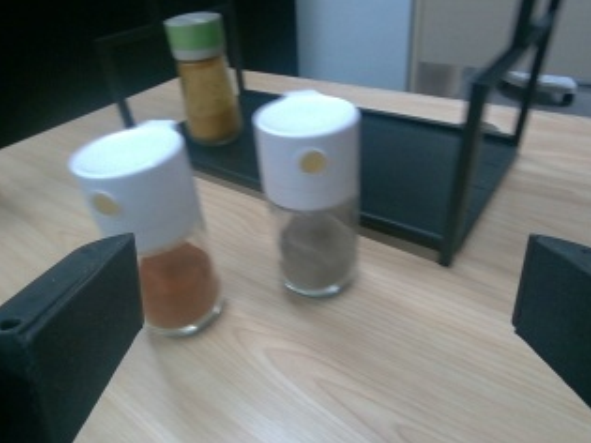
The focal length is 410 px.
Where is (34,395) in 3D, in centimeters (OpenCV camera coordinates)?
(-3.9, 2.6, 6.0)

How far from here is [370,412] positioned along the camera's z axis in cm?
22.1

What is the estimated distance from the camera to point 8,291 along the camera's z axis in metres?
0.339

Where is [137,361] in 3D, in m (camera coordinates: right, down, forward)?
(-0.104, 0.092, 0.266)

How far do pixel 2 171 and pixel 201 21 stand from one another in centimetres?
35.2

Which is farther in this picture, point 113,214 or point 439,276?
point 439,276

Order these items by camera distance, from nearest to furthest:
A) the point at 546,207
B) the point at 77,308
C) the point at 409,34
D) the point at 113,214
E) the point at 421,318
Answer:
the point at 77,308
the point at 113,214
the point at 421,318
the point at 546,207
the point at 409,34

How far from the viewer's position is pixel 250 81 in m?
0.759

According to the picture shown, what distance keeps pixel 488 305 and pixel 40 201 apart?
47.1cm

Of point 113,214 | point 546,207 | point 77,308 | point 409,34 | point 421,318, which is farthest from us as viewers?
point 409,34

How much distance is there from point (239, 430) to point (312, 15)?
6.295ft

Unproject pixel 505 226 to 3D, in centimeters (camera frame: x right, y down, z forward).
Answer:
(17.9, 0.4, 34.9)

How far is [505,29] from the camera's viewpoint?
1456 mm

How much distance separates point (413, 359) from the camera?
24.5cm

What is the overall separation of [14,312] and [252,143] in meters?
0.445

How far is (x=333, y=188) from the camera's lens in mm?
244

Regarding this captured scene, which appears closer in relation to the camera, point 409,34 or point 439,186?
point 439,186

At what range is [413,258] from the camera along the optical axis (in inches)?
12.70

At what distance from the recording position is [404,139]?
1.544ft

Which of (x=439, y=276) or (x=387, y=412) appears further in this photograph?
(x=439, y=276)

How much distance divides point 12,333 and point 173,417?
0.663ft

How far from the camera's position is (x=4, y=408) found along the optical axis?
60mm

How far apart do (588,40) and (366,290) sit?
1.542 meters
